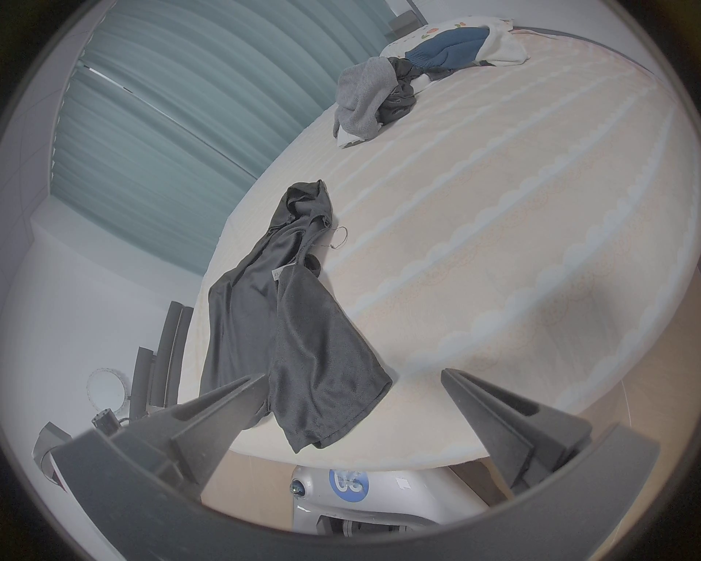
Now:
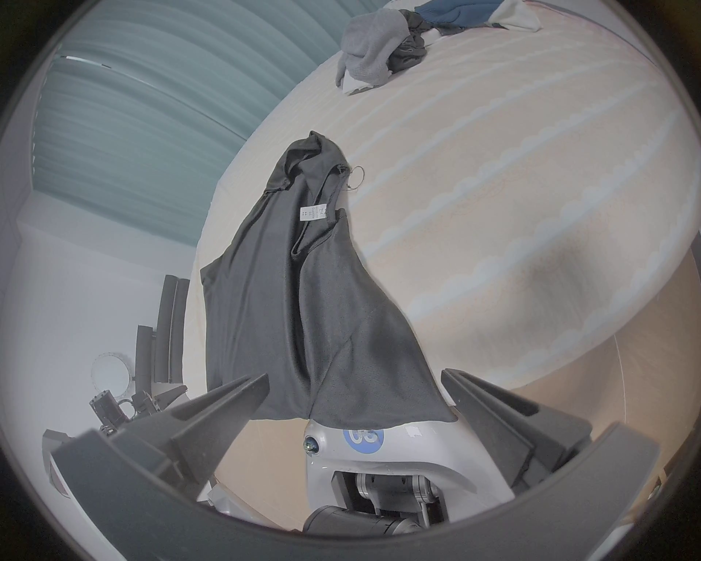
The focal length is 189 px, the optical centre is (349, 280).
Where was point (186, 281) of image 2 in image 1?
[191, 309]
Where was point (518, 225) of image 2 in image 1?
[488, 296]
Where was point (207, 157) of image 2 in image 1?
[219, 193]
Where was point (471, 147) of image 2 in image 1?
[447, 208]
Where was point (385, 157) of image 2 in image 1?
[367, 218]
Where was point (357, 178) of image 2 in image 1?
[340, 239]
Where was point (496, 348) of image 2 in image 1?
[456, 423]
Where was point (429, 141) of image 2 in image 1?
[408, 202]
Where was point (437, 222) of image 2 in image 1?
[407, 291]
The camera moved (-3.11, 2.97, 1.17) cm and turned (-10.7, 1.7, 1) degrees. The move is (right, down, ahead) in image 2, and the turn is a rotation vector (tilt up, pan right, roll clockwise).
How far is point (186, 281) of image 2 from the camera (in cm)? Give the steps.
Same point in image 1: (191, 309)
Lens distortion: too large to triangulate
Depth ≈ 185.5 cm
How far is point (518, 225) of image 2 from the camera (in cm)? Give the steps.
Same point in image 1: (488, 296)
Lens distortion: too large to triangulate
Depth ≈ 11.3 cm
